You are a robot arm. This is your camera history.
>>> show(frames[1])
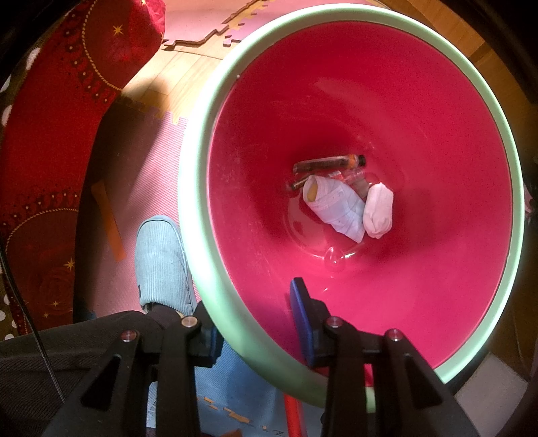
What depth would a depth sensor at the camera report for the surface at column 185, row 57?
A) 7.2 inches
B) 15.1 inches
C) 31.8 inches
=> B
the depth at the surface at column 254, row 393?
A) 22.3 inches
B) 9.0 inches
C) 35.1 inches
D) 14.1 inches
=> D
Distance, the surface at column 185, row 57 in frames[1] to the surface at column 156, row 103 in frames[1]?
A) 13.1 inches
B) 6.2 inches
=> B
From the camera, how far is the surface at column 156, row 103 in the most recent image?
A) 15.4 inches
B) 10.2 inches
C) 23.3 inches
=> A
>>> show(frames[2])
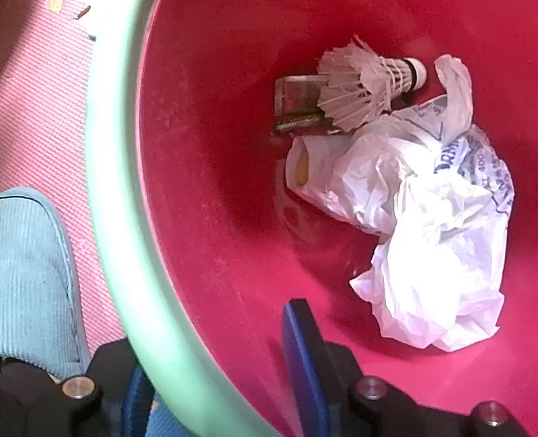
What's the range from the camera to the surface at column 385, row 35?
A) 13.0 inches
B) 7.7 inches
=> B
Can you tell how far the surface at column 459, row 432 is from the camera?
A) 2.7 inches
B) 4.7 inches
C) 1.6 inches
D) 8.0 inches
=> A
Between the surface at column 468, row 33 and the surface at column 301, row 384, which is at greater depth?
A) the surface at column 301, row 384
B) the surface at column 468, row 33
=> B
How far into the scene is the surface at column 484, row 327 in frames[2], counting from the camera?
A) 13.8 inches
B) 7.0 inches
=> B
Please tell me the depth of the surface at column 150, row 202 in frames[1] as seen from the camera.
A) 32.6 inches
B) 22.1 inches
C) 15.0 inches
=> C
